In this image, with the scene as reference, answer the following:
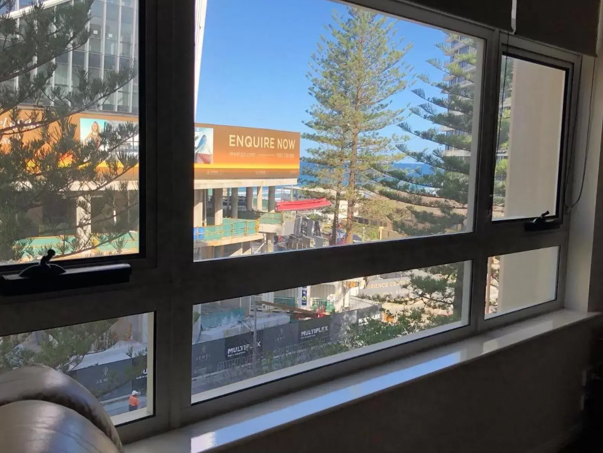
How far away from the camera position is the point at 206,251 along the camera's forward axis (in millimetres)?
1489

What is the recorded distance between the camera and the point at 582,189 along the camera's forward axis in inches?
116

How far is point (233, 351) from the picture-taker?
1.63 meters

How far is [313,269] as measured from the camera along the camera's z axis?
1739 mm

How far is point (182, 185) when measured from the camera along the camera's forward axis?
1.38m

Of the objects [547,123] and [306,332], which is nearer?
[306,332]

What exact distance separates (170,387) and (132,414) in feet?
0.39

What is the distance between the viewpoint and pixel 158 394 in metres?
1.41

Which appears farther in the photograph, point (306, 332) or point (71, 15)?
point (306, 332)

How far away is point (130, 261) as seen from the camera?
1.31m

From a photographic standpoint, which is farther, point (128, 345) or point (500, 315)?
point (500, 315)

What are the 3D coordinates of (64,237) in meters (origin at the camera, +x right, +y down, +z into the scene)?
(-0.57, 0.03, 1.22)

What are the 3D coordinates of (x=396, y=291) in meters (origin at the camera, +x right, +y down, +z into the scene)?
(0.40, 0.27, 2.20)

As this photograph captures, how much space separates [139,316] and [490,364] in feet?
5.35

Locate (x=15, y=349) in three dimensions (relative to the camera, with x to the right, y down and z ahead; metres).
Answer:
(-0.67, 0.29, 1.19)

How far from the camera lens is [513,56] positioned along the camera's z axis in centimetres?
251

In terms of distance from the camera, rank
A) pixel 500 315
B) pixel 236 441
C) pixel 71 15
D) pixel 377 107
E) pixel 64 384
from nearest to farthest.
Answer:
pixel 64 384 < pixel 71 15 < pixel 236 441 < pixel 377 107 < pixel 500 315

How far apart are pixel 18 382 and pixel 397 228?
1561 millimetres

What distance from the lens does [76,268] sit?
47.6 inches

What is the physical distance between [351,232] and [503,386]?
1.16 m

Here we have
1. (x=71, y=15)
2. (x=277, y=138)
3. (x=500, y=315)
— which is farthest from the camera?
(x=500, y=315)

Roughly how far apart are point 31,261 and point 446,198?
173cm

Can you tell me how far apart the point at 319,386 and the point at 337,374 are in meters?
0.11
